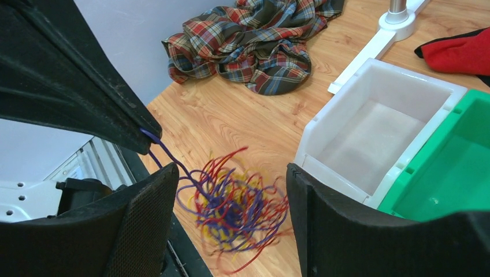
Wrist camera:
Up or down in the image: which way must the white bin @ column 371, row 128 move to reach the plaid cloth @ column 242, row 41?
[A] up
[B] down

A

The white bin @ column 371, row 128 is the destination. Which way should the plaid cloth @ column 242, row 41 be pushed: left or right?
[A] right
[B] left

A

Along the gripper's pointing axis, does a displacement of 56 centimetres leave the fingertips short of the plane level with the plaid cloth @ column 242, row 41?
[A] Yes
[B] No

B

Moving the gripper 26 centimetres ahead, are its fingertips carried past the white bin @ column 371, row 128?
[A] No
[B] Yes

B

